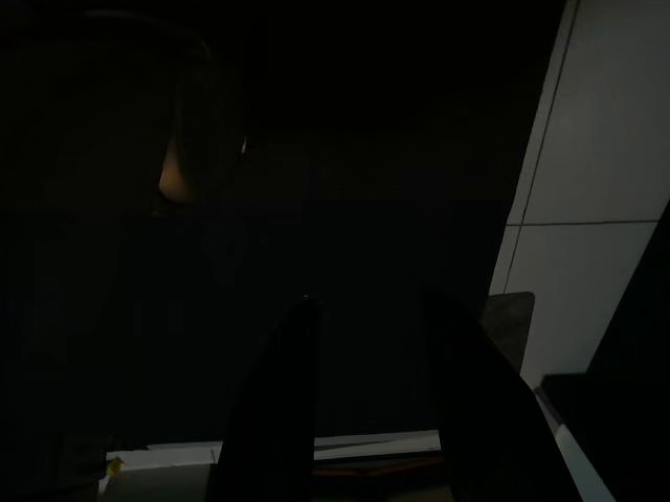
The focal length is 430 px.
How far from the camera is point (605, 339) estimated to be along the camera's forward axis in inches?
35.81

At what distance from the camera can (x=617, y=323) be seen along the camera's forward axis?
88.9 centimetres
